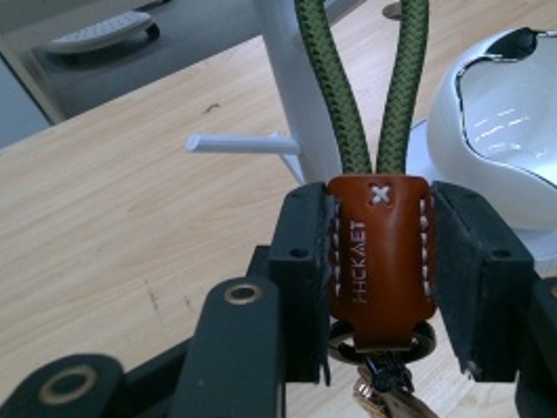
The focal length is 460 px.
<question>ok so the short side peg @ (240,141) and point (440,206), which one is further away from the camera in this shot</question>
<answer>short side peg @ (240,141)</answer>
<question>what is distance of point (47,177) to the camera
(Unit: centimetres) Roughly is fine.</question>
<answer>45</answer>
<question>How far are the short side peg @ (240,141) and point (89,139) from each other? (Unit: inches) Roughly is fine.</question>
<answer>14</answer>
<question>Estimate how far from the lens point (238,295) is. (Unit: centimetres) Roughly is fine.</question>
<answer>7</answer>
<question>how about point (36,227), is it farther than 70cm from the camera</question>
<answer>no</answer>
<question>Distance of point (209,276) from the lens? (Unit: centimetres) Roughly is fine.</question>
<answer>34</answer>
